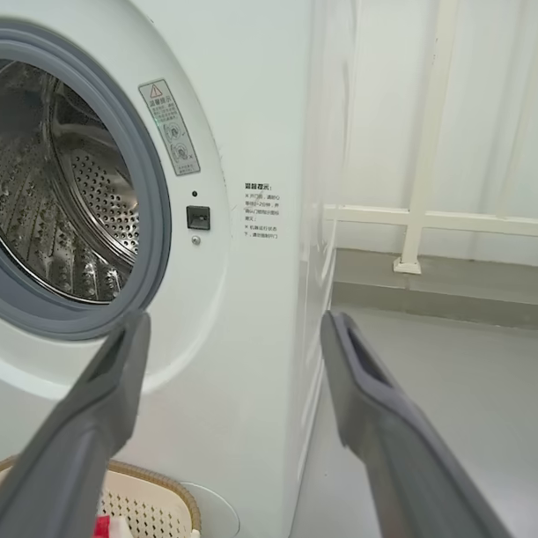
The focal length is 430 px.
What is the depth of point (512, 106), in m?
1.120
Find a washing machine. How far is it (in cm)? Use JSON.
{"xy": [24, 153], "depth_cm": 79.8}
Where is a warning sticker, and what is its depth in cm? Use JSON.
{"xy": [157, 93], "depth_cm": 37.5}
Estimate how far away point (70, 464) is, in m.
0.069
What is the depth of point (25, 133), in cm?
79.1
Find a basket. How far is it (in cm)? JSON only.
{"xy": [145, 497], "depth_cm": 55.9}
